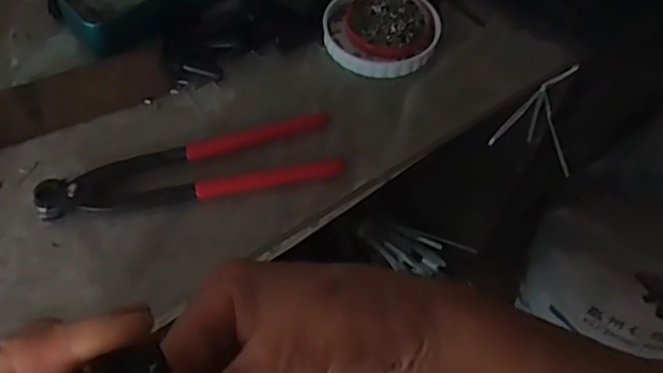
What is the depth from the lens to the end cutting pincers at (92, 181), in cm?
41.0
